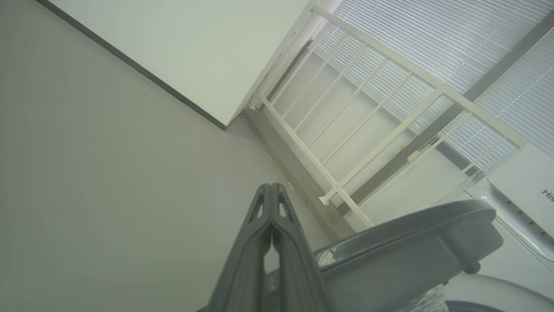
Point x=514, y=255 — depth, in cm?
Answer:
Estimated at 34.0 cm.
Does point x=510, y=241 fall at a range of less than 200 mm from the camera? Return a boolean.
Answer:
false
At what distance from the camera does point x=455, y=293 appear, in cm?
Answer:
It's about 39.5 cm away.
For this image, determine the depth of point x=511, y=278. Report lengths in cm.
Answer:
About 34.0 cm from the camera.
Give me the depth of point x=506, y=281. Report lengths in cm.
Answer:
Point x=506, y=281 sits about 34.7 cm away.
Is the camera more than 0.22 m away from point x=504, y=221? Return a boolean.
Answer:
true
